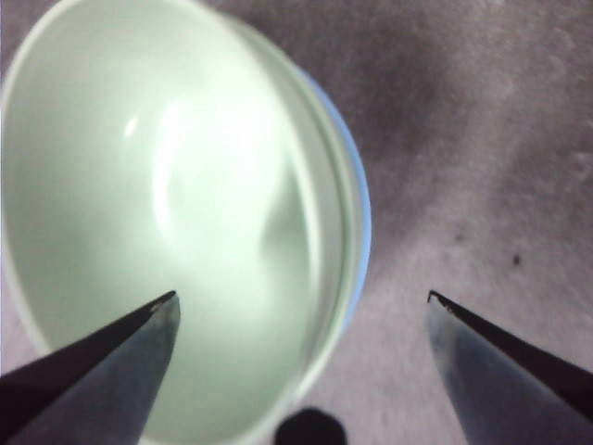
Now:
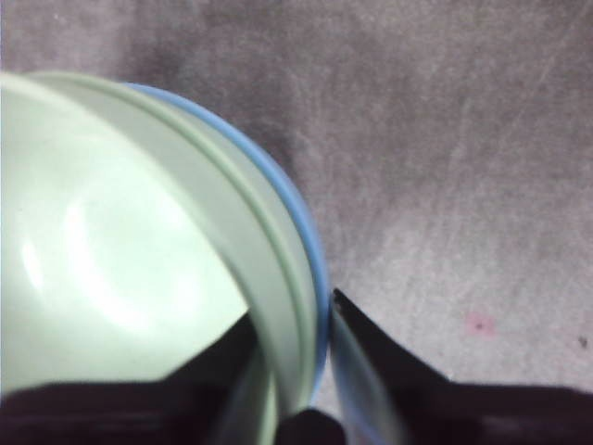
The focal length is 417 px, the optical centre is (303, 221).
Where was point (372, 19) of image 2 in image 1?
out of view
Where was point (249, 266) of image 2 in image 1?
moved
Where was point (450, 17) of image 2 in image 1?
out of view
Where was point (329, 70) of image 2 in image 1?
out of view
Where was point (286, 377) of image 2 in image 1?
moved
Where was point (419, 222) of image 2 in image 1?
out of view
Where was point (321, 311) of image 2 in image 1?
moved
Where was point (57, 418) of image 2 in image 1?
on the gripper
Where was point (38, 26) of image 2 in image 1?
out of view
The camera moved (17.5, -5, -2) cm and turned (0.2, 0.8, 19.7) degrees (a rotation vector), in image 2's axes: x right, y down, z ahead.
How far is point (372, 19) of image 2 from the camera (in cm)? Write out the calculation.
In image 1: out of view, so can't triangulate
Depth ≈ 15.7 cm
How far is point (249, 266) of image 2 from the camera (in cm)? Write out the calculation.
In image 1: it moved, so can't triangulate
Depth ≈ 9.0 cm
